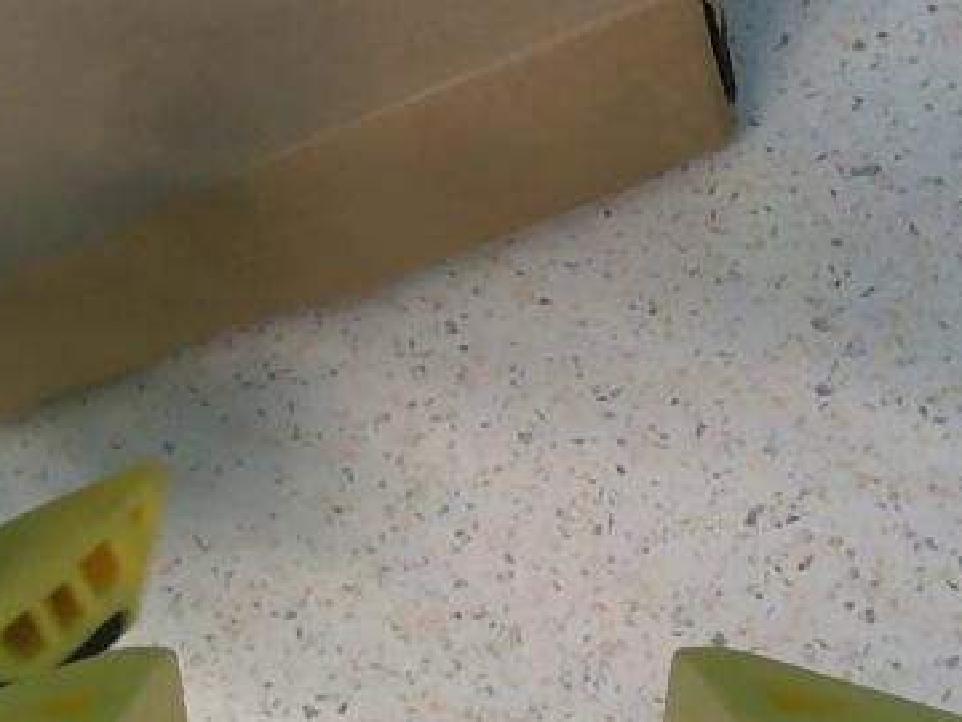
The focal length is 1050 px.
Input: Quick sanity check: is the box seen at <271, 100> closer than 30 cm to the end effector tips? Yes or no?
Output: yes
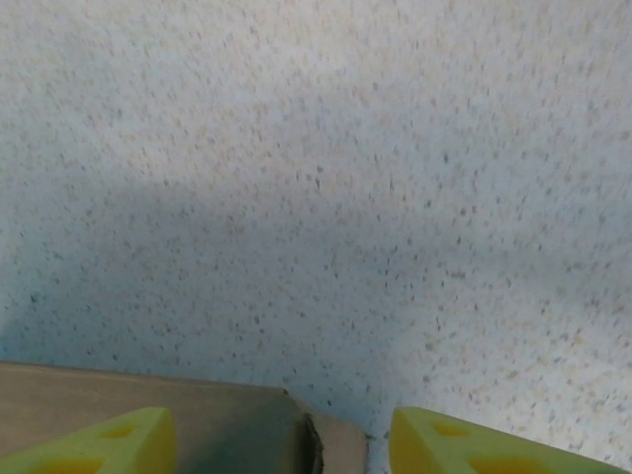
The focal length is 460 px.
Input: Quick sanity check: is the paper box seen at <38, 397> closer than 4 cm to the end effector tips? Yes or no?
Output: no
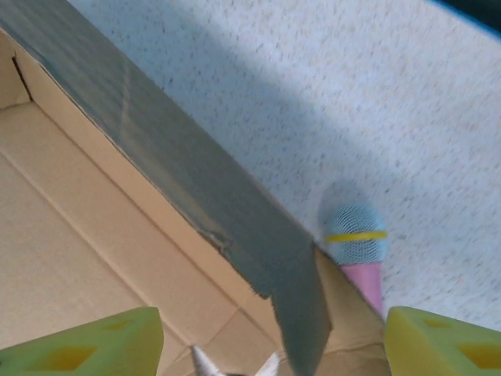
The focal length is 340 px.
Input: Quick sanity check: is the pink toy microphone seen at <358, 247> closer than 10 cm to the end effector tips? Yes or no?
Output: no
